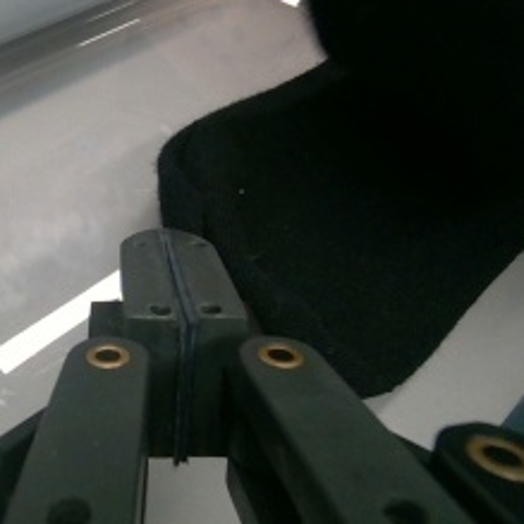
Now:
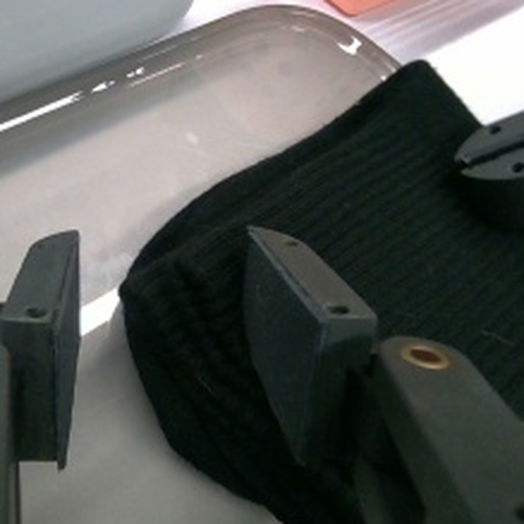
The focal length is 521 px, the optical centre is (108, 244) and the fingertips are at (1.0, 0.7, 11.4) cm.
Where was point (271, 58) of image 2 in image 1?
[220, 18]
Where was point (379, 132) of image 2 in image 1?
[327, 91]
